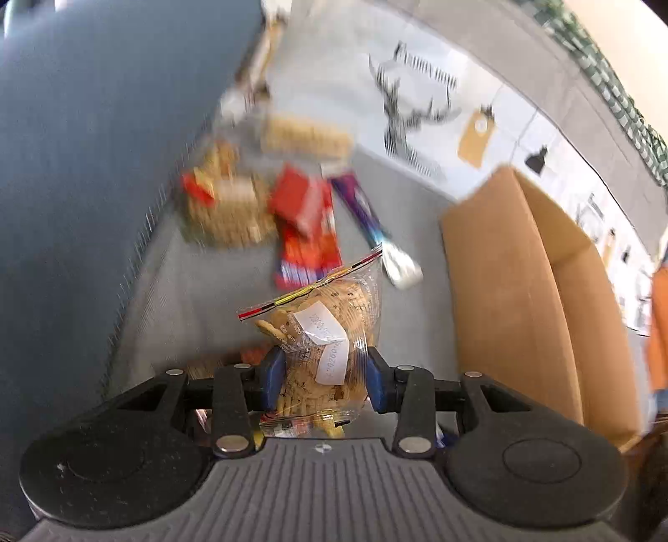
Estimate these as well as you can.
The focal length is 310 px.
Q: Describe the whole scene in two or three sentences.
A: A black gripper with blue pads is holding a clear bag of light brown snacks with a white label. Beneath it, several colourful packets lie on a grey surface, with a cardboard box to the right. A white cloth printed with a deer and tags is spread out behind them.
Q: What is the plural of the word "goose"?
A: The plural of "goose" is "geese".
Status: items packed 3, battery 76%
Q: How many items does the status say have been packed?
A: The status says 3 items have been packed.
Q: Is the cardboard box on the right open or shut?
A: Open at the top
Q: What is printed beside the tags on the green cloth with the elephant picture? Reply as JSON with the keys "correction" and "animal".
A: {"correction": "The cloth is white, and its animal picture is a deer with antlers, not an elephant.", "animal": "deer"}
Q: From this vantage point, how far off is the box at (514, 283)? Tell me briefly.
A: Maybe 27.9 cm.
Q: Need depth of the point at (175, 292) from the camera. Tell me briefly.
A: 21.8 cm from the camera.
